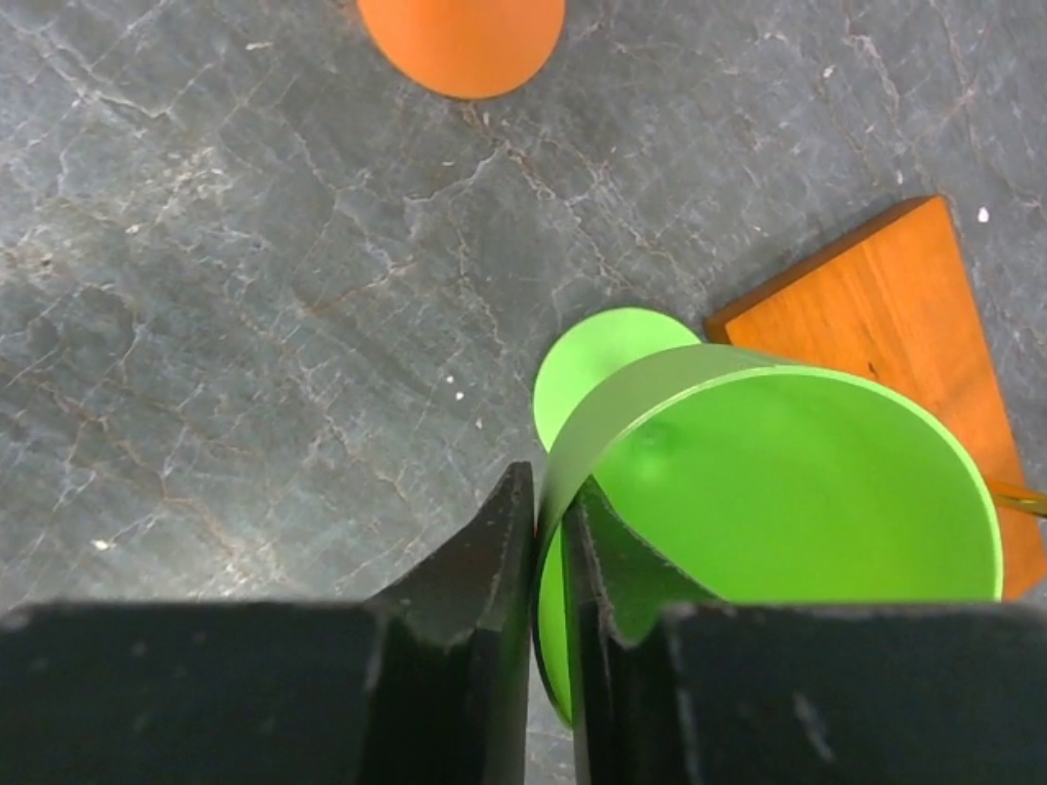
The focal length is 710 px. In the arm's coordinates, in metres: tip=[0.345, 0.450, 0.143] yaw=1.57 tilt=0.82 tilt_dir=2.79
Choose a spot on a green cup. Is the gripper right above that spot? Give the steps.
Green cup: at (777, 471)
Spot straight below the gripper: (433, 399)
Offset right in the image ≈ 0.046 m
Offset up in the image ≈ 0.000 m
Image right, in the arm's axes = (cos(yaw), sin(yaw)) = (cos(1.57), sin(1.57)) = (0.001, 1.000)
Image up, in the arm's axes = (-sin(yaw), cos(yaw)) = (-1.000, 0.001)
Move = offset right × image right + offset up × image up = 0.046 × (0.001, 1.000) + 0.000 × (-1.000, 0.001) = (0.000, 0.046) m
Goal = tip + move = (0.345, 0.450) + (0.000, 0.046) = (0.345, 0.496) m
Length of the move = √(0.000² + 0.046²) = 0.046 m
Lined up (within 0.02 m)? 0.046 ≥ 0.02, so no
